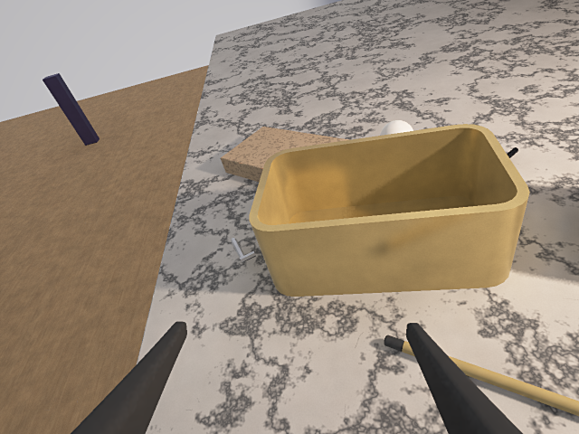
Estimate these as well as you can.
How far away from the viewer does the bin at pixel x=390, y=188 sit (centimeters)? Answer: 35.7 centimeters
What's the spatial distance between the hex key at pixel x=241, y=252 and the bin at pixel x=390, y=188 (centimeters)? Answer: 16.2 centimeters
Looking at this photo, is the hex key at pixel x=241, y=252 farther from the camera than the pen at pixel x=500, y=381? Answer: yes
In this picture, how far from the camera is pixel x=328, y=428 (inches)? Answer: 8.8 inches
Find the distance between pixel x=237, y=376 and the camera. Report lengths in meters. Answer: 0.263 meters
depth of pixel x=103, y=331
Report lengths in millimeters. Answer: 1500 millimeters
